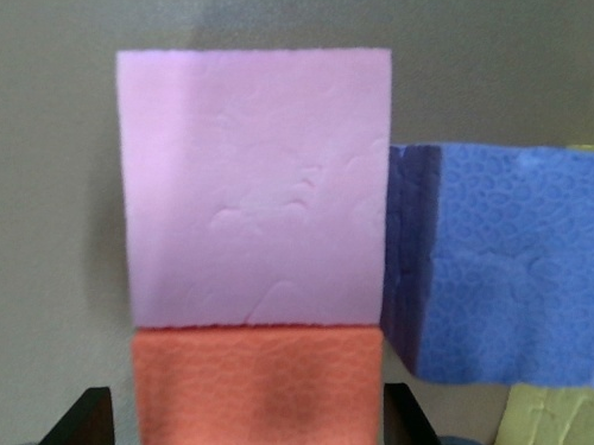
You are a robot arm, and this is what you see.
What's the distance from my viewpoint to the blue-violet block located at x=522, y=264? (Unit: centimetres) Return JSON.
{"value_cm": 10.6}
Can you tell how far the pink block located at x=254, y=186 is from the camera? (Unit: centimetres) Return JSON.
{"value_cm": 9.9}
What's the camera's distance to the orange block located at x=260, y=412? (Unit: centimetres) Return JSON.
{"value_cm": 10.7}
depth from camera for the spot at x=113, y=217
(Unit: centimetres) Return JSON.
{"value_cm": 16.0}
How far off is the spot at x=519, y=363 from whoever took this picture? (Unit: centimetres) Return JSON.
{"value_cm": 11.0}
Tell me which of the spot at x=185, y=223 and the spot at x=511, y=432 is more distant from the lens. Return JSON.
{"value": "spot at x=511, y=432"}
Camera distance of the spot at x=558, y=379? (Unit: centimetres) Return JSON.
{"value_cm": 11.2}
